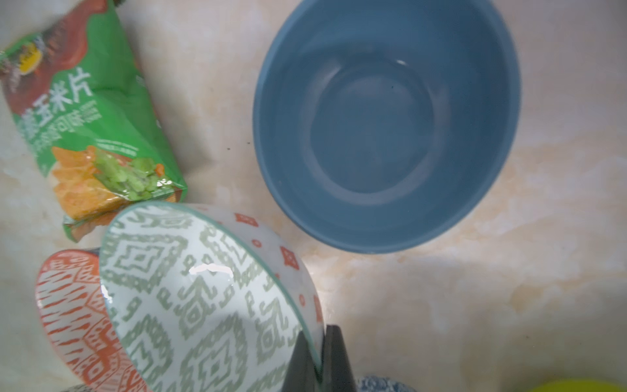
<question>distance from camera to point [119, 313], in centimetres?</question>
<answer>Approx. 11.9 centimetres.</answer>
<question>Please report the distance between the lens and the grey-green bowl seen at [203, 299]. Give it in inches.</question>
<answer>Approx. 5.1 inches.</answer>
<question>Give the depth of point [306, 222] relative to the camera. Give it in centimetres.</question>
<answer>Approx. 12.7 centimetres.</answer>
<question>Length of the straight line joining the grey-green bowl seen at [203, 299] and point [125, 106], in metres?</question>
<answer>Approx. 0.127 metres.</answer>
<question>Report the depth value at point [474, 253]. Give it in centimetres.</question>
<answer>Approx. 14.1 centimetres.</answer>
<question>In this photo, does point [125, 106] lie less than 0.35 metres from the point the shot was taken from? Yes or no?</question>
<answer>Yes.</answer>
